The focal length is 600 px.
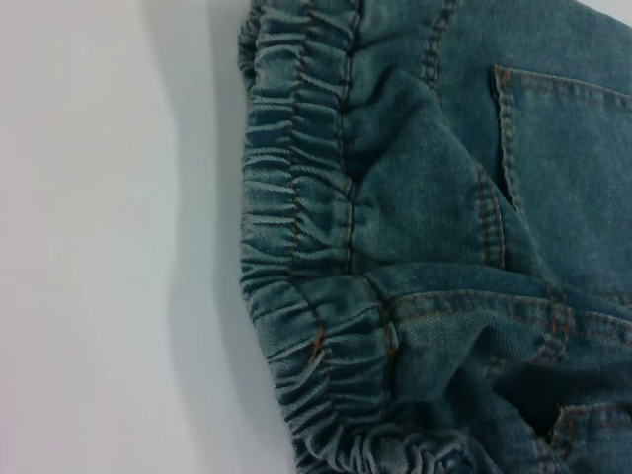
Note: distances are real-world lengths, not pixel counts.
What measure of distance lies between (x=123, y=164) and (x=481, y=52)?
16.9 cm

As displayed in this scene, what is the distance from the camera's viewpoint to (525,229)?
0.892 ft

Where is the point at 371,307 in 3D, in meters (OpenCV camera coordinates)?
(0.024, 0.026, 0.227)

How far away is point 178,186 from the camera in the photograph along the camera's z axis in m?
0.224

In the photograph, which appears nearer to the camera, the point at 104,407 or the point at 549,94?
the point at 104,407

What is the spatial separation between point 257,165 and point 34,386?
106 millimetres

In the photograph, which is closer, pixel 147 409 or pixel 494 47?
pixel 147 409

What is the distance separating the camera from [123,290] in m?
0.208

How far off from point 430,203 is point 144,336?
128 millimetres

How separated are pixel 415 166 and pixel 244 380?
4.43 inches

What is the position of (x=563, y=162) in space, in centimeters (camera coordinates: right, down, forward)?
(12.3, -3.8, 29.3)

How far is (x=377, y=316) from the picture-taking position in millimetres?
226

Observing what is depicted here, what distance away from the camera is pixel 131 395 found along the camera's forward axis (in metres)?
0.203

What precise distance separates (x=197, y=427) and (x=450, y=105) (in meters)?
0.173

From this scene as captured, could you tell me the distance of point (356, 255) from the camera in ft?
0.779

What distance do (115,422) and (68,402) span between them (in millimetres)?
16

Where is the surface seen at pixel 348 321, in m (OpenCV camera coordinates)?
(0.014, 0.030, 0.223)

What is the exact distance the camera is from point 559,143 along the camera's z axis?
293 mm

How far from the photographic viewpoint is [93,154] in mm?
213

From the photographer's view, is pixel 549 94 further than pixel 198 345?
Yes

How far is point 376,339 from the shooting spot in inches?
8.76
